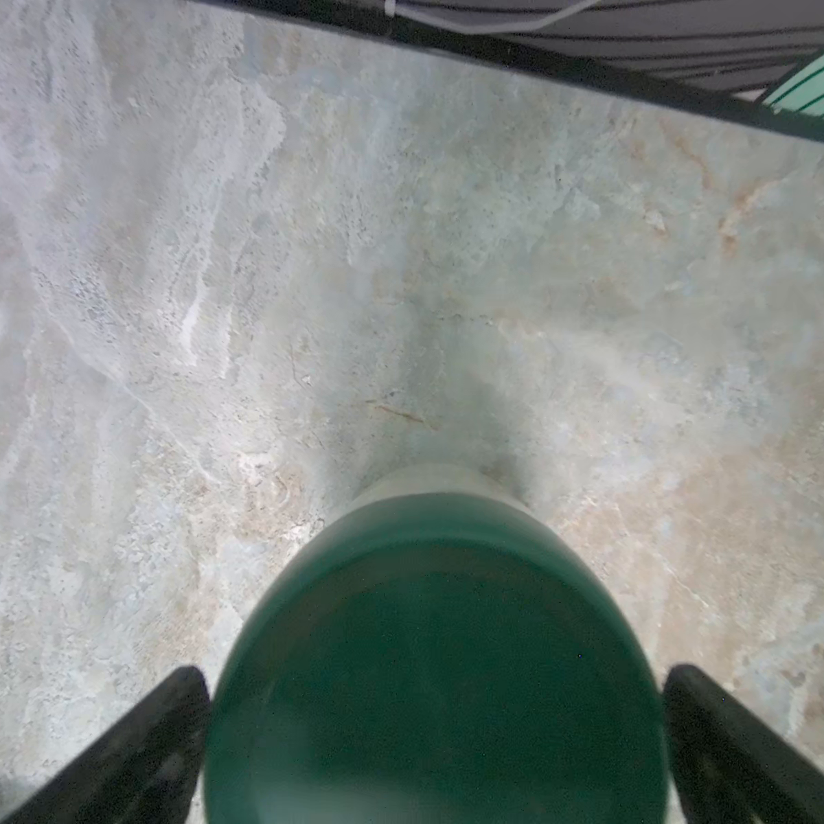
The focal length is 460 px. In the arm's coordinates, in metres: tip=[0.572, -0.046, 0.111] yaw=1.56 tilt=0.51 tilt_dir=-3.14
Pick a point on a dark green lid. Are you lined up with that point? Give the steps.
Dark green lid: at (434, 684)
Spot straight below the gripper: (433, 682)
Error right in the image ≈ 0.000 m
Error up in the image ≈ 0.008 m
Image right, in the arm's axes = (cos(yaw), sin(yaw)) = (cos(1.56), sin(1.56)) = (0.011, 1.000)
Image up, in the arm's axes = (-sin(yaw), cos(yaw)) = (-1.000, 0.011)
Move = error right × image right + error up × image up = 0.000 × (0.011, 1.000) + 0.008 × (-1.000, 0.011) = (-0.008, 0.000) m
Target = tip + move = (0.572, -0.046) + (-0.008, 0.000) = (0.564, -0.046) m
Length of the move = √((-0.008)² + 0.000²) = 0.008 m
Lined up (within 0.02 m)? 0.008 < 0.02, so yes
